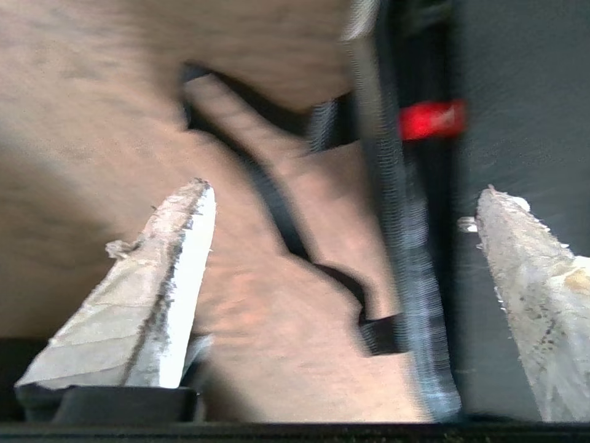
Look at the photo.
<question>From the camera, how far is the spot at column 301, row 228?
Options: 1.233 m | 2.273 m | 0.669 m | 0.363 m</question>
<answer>0.363 m</answer>
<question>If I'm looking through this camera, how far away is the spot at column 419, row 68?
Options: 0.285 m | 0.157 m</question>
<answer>0.157 m</answer>
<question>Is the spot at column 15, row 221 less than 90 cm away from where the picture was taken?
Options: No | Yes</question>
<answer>Yes</answer>
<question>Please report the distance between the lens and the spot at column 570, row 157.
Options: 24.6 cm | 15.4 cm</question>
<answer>15.4 cm</answer>
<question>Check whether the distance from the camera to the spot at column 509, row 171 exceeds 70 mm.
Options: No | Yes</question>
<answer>Yes</answer>
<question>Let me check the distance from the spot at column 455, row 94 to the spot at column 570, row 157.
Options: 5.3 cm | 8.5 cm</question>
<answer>5.3 cm</answer>
